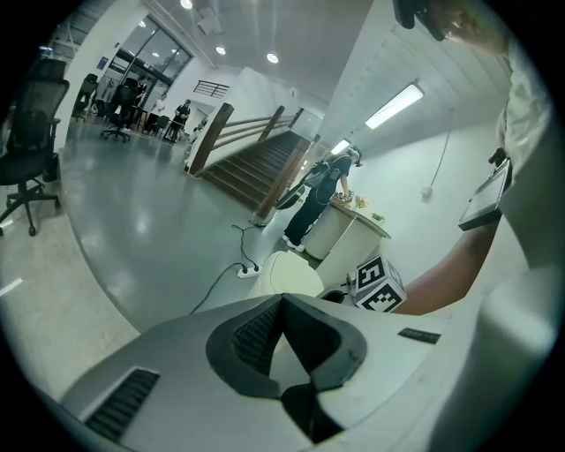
Compute the norm of the vector from the point at [252, 206] to the point at [205, 278]. Report lengths in cm.
Answer:
My estimate is 163.8 centimetres.
Could you estimate how far the point at [185, 308] is from the camera, in cm?
Answer:
The depth is 47.0 centimetres.
How far is the person near [323, 190] from me, looking through this camera, in cm?
Answer:
Around 152.5 centimetres.
